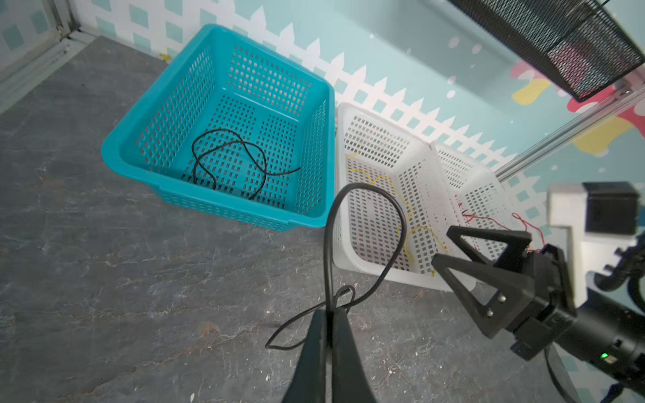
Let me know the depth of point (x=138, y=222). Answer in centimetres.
29.7 centimetres
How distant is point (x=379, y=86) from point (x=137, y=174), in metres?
0.521 metres
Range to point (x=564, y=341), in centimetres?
19.8 centimetres
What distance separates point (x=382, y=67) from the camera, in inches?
20.8 inches
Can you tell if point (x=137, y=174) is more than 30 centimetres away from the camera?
no
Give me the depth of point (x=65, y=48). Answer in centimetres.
40.2 centimetres
